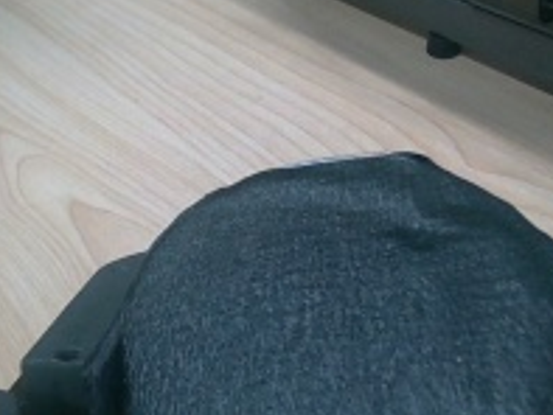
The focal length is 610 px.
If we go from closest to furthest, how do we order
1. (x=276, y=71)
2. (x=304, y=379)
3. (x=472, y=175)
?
(x=304, y=379), (x=472, y=175), (x=276, y=71)

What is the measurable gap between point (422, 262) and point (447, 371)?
0.015 meters

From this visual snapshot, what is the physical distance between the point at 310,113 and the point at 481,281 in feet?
0.701

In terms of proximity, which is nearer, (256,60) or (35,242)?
(35,242)

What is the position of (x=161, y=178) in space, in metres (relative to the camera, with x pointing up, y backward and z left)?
(0.012, -0.261, 0.049)

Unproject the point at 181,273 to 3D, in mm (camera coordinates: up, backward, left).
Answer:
(-8, -76, 12)

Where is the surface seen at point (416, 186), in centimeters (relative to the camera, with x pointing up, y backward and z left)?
(0.3, -8.4, -1.9)

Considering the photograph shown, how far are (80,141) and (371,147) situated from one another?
0.442 ft

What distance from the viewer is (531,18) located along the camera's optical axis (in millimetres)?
233

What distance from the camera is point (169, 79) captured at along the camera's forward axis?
31.6cm

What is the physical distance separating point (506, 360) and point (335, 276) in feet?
0.071

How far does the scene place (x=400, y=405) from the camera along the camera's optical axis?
0.063 m

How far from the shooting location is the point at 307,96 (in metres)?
0.290

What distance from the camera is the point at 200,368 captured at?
0.067 meters

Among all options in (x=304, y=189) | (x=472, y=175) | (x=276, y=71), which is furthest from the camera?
(x=276, y=71)

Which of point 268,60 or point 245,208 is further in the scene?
point 268,60

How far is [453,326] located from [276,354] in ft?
0.068

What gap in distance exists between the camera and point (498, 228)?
0.262ft

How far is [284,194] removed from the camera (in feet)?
0.278

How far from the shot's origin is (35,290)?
0.739ft

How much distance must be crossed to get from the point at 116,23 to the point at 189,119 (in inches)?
4.57

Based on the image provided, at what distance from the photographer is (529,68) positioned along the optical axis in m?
0.264

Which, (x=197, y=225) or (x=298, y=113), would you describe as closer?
(x=197, y=225)
